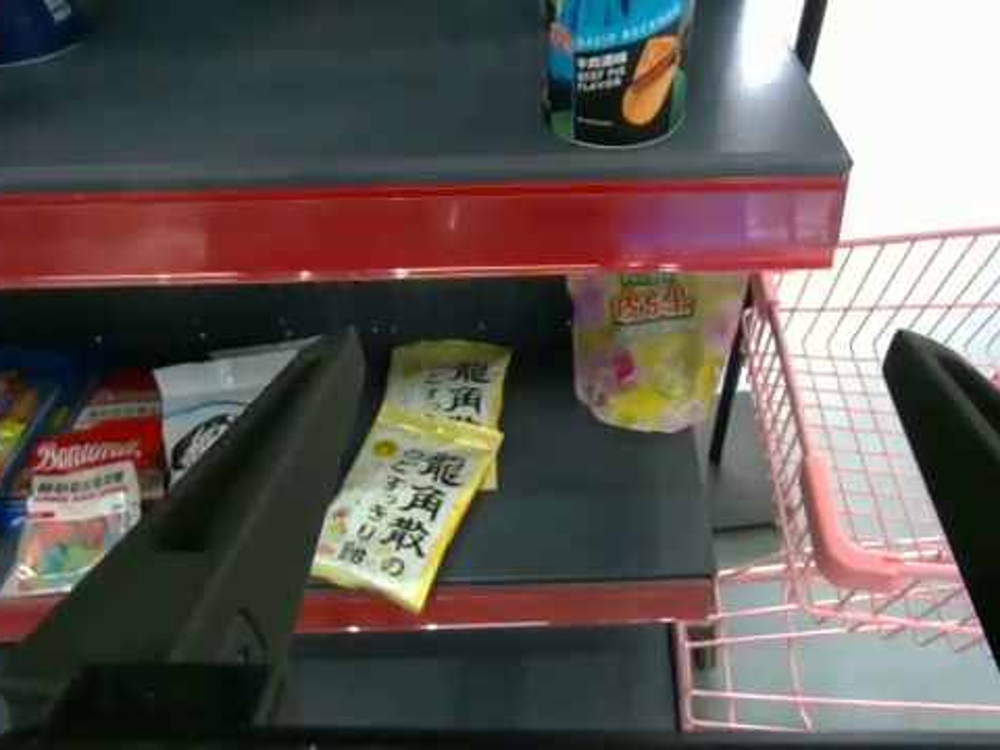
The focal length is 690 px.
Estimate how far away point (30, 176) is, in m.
0.294
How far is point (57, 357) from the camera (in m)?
0.747
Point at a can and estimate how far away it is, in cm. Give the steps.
Location: (619, 40)
Opposite edges: (548, 73), (686, 73)
Apparent size = 686 - 548 = 138 px
Actual size: about 5.7 cm
Depth = focal length * actual size / apparent size = 690 * 5.7 / 138 = 28.5 cm
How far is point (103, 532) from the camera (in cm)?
62.5
